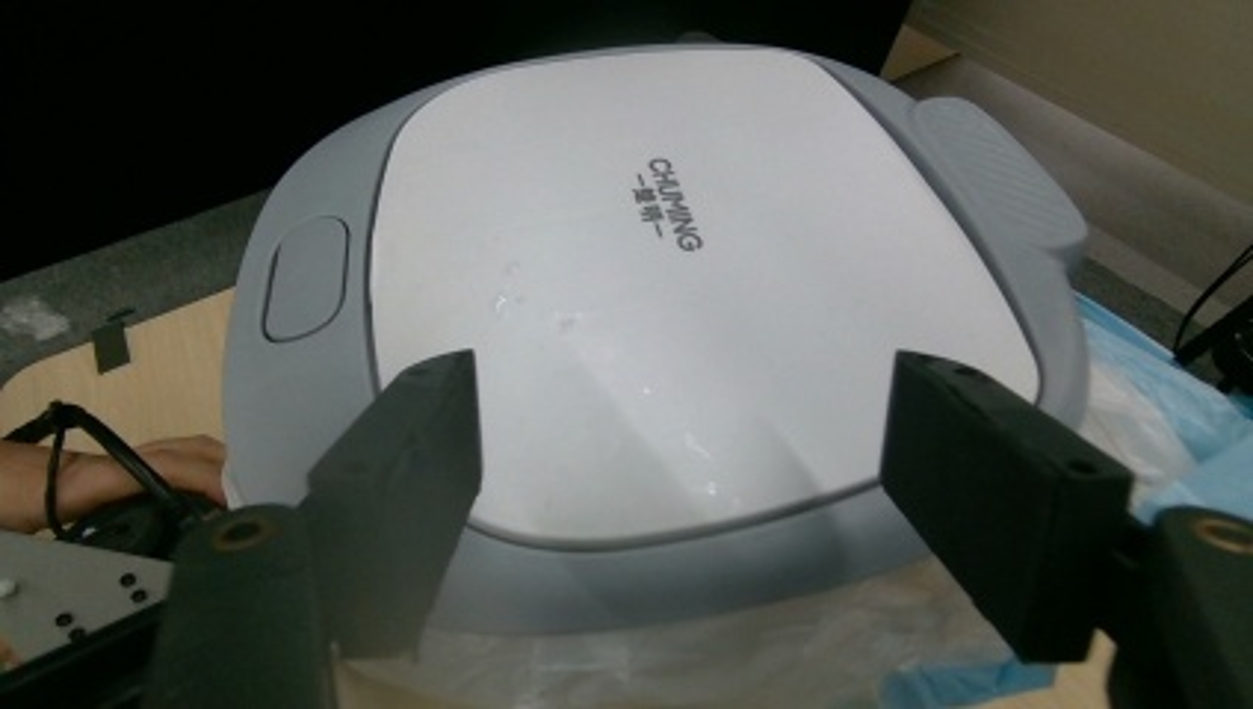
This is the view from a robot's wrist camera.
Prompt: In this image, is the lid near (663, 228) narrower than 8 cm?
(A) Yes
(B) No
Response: B

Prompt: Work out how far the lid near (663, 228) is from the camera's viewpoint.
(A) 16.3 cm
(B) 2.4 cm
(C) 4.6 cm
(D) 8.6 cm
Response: A

